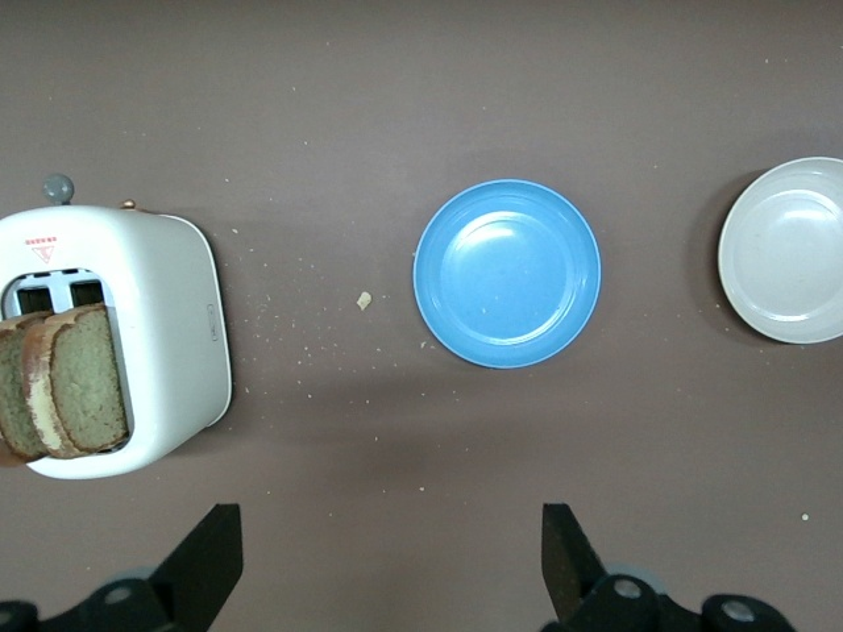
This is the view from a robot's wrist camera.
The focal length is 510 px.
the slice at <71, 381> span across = 7.2 centimeters
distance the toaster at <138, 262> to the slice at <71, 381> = 10.4 centimeters
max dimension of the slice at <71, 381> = 10.5 centimeters
